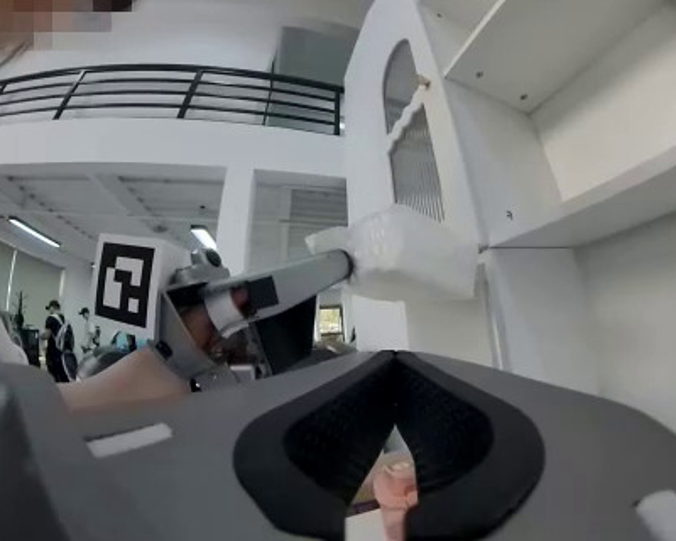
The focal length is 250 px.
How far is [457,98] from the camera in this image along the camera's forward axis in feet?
1.102

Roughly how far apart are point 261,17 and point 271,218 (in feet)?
9.184

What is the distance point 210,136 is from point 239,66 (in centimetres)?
137.2

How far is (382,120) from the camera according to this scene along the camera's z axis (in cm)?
59.2

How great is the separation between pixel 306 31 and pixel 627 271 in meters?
4.120

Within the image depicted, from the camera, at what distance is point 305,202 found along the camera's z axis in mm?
2806

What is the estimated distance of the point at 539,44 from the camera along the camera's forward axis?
227 mm

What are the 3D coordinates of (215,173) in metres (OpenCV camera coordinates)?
(-1.045, -0.757, 1.999)

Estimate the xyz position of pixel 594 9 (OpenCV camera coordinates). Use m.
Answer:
(0.366, -0.380, 0.128)

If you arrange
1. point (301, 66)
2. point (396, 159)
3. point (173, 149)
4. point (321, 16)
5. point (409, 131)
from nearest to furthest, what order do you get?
1. point (409, 131)
2. point (396, 159)
3. point (173, 149)
4. point (321, 16)
5. point (301, 66)

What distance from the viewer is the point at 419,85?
0.395 meters

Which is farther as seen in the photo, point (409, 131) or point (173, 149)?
point (173, 149)

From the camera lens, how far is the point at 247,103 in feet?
7.601

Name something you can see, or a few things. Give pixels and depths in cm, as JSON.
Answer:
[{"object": "pack", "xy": [403, 254], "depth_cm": 17.2}]

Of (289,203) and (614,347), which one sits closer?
(614,347)

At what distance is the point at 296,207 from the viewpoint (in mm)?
2920

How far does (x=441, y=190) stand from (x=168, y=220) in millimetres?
3799

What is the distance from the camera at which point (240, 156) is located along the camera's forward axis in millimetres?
1942
